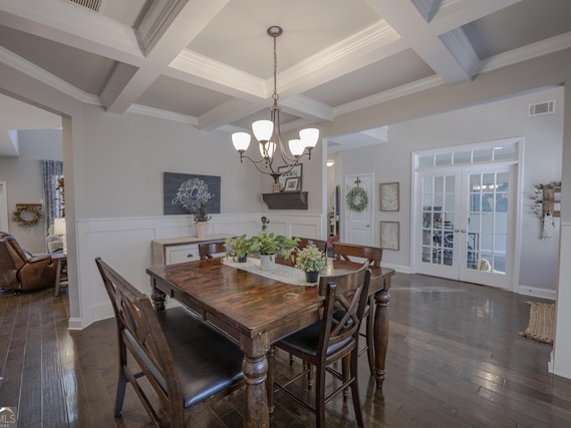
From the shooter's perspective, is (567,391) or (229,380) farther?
(567,391)

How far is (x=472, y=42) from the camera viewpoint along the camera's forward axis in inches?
85.4

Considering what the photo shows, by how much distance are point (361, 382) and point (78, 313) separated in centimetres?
291

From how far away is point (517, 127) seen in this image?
4.06 m

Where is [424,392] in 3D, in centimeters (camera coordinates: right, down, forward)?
(96, 124, 194)

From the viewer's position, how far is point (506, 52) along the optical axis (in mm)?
2304

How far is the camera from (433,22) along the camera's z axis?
67.0 inches

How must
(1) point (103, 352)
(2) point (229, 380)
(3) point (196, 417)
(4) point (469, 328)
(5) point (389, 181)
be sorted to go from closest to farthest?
(2) point (229, 380), (3) point (196, 417), (1) point (103, 352), (4) point (469, 328), (5) point (389, 181)

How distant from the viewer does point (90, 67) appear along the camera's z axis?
233cm

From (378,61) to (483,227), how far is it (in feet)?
11.4

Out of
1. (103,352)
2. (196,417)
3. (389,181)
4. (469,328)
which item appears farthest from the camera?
(389,181)

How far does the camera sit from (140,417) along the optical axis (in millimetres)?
1653

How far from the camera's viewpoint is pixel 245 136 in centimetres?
222

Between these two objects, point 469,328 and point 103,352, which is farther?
point 469,328

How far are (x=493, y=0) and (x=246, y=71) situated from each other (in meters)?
1.83

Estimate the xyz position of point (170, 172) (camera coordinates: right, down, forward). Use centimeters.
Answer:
(-156, -55, 360)

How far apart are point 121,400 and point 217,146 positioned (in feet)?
10.8

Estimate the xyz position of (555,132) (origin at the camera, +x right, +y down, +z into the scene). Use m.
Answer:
(3.62, -1.09, 3.83)

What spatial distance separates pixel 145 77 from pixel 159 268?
1.60 metres

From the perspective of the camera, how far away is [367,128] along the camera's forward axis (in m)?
3.33

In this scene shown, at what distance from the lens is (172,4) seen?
5.09ft

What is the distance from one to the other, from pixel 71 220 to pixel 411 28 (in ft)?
11.5
